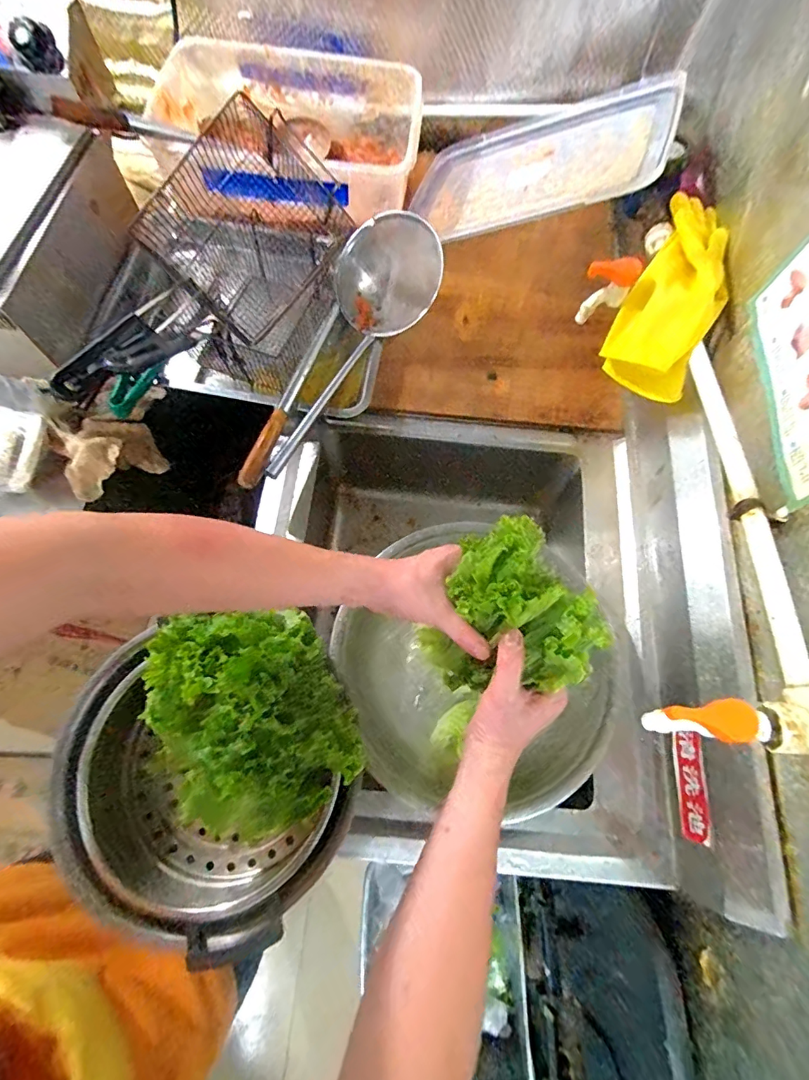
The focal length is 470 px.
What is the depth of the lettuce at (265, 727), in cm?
48.2
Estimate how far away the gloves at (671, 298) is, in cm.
62.1
